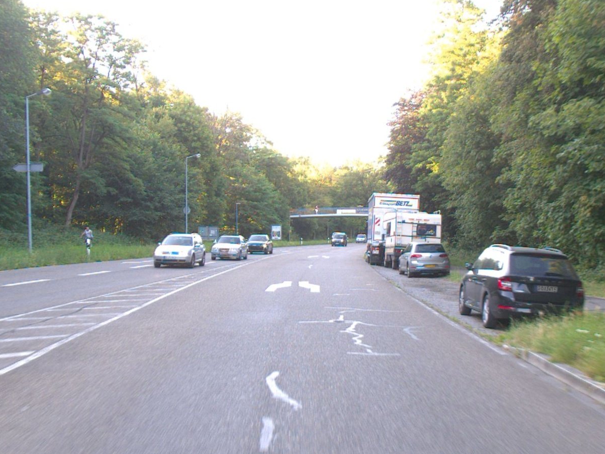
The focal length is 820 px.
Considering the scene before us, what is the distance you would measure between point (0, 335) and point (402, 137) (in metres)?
53.0

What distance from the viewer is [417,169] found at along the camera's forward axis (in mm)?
61959

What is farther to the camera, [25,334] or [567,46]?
[567,46]

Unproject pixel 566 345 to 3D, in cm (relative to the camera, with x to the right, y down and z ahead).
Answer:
(305, 131, 939)

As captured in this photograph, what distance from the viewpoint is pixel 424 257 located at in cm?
3354

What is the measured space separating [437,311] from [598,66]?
27.0 ft

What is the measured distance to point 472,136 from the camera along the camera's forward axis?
40588 millimetres

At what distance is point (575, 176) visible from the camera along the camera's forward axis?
27.8m

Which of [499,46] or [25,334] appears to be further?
[499,46]

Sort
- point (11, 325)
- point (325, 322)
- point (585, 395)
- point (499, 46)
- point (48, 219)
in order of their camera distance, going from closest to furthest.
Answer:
point (585, 395), point (11, 325), point (325, 322), point (499, 46), point (48, 219)

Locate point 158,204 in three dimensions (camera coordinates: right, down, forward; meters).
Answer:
(-11.94, -1.77, 68.23)

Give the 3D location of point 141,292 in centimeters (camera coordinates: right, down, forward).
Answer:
(-415, 161, 2113)

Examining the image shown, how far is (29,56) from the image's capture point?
4172cm

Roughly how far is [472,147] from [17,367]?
32.9 meters

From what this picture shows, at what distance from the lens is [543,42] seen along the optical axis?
26160 mm

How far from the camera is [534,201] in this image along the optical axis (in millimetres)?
32484

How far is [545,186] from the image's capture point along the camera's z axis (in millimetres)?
31161

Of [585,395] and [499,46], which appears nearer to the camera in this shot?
[585,395]

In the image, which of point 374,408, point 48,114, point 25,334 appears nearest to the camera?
point 374,408

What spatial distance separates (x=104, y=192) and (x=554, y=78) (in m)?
43.2

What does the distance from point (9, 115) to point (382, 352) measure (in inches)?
1401

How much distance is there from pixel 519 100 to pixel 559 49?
4.78 metres

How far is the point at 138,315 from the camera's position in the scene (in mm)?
15430
